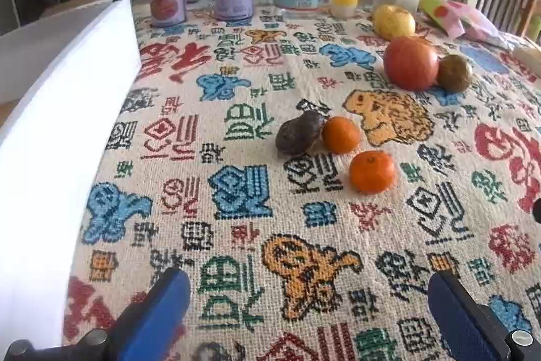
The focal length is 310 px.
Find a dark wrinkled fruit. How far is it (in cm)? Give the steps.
Location: (298, 133)
Edge pixels: (280, 152), (319, 112)
Span in pixels = √((319 − 280)² + (152 − 112)²) = 56 px
Physical span ≈ 4.2 cm
Depth = focal length × physical span ÷ span in pixels = 310 × 4.2 ÷ 56 = 23.2 cm
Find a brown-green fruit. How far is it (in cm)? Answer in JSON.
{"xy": [455, 74], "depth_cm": 32.3}
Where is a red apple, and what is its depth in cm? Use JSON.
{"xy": [410, 58], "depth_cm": 30.9}
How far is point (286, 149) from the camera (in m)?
0.236
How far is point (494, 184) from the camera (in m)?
0.249
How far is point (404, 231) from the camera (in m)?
0.208
